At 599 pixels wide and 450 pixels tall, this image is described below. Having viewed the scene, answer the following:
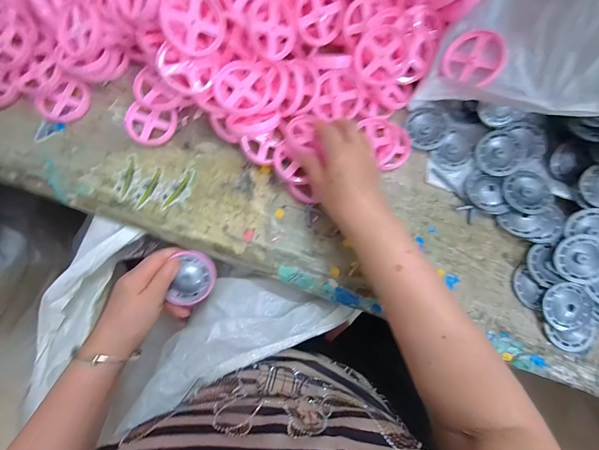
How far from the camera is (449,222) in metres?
0.38

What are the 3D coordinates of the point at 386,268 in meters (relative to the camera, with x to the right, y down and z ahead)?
(0.079, 0.040, 0.268)

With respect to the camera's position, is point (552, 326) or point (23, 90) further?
point (23, 90)

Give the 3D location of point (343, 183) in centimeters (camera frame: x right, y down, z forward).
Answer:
(4.3, -4.1, 28.8)

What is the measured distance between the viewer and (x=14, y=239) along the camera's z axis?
0.54m

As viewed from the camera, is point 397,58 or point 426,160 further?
point 426,160

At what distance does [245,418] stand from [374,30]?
42.3 centimetres

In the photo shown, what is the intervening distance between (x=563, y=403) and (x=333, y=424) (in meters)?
1.22

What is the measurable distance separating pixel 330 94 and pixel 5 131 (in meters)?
0.44

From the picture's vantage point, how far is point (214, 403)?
24.2 centimetres

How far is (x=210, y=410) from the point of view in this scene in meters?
0.23

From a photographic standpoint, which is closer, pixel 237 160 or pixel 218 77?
pixel 218 77

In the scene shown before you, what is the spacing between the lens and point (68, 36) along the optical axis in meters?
0.37

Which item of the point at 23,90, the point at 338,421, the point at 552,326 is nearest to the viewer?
the point at 338,421

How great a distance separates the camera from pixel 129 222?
37.4 cm

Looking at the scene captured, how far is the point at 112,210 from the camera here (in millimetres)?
374

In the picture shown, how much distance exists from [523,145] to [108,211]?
0.54m

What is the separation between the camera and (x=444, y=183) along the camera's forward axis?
388 mm

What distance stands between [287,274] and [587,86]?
1.254 ft

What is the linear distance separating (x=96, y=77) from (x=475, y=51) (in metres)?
0.49

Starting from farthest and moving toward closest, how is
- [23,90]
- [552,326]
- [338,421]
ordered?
1. [23,90]
2. [552,326]
3. [338,421]

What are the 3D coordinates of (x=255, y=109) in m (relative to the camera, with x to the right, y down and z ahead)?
(-0.052, -0.136, 0.347)

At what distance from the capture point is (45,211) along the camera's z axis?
0.66 meters
